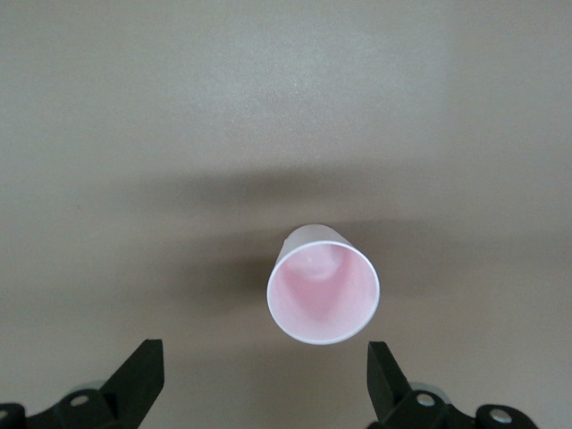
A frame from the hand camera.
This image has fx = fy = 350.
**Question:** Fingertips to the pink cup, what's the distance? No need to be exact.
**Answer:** 15 cm

